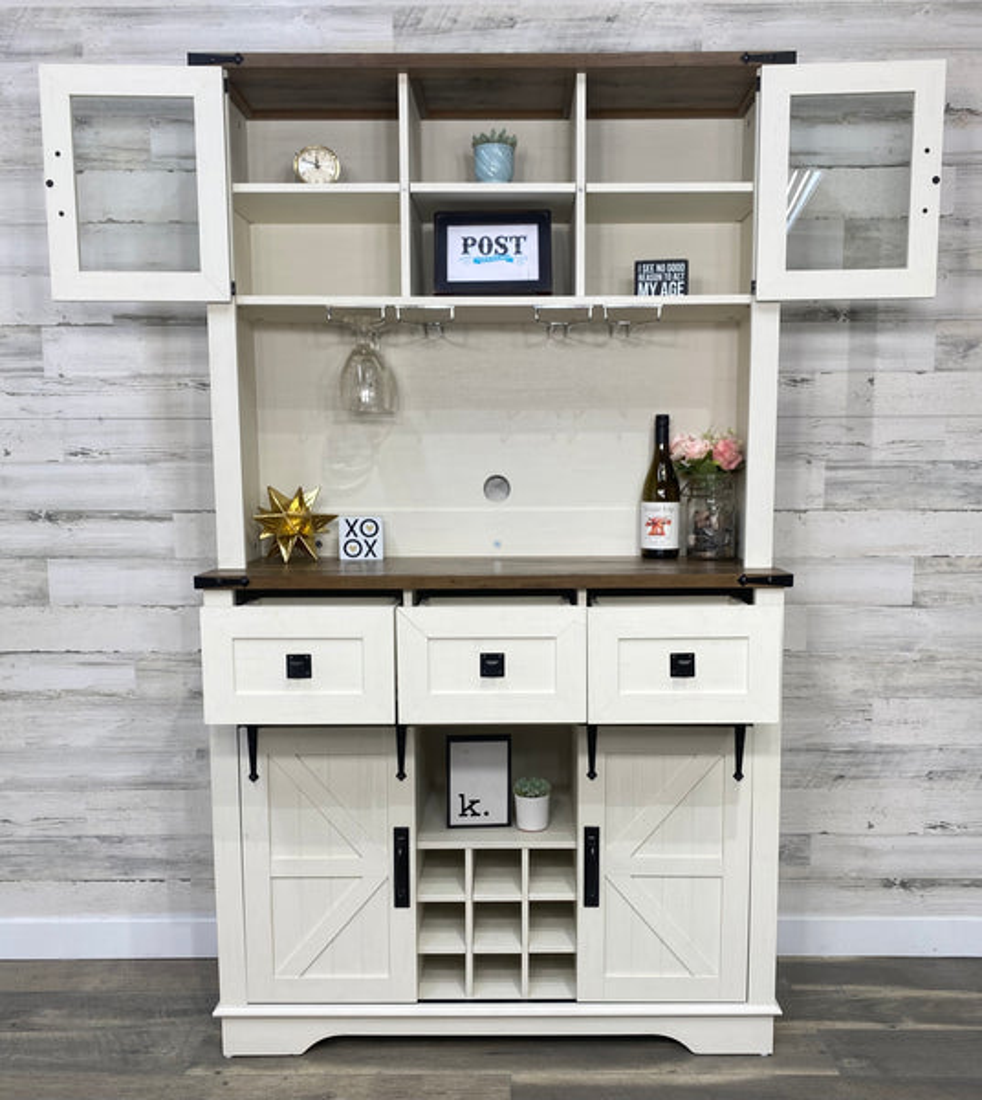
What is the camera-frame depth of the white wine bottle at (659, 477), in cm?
223.2
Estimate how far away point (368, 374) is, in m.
2.20
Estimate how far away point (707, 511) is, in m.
2.22
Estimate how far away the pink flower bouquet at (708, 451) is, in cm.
217.4
